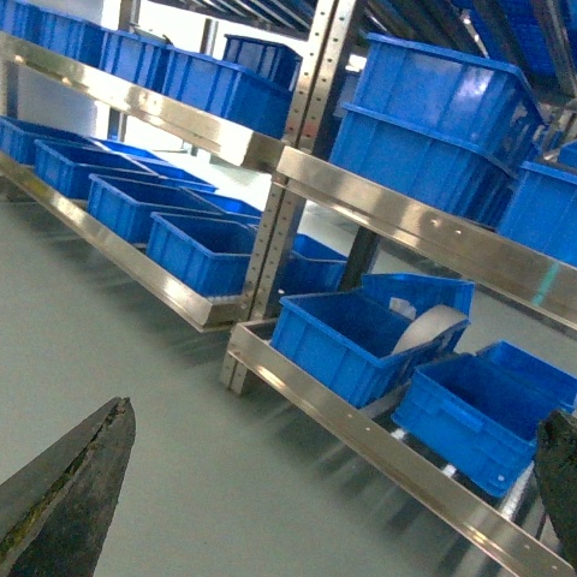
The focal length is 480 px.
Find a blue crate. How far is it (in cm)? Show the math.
Location: (216, 87)
Opposite edges: (217, 114), (236, 65)
Size in pixels = sqrt((236 - 217)^2 + (114 - 65)^2) = 53 px
Physical size ≈ 14.4 cm
Depth = focal length * physical size / size in pixels = 480 * 14.4 / 53 = 130.4 cm
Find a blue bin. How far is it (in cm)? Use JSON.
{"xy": [273, 60], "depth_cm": 190.6}
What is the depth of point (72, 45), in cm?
188.2
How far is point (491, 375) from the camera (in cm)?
155.5
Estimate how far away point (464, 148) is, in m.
1.006
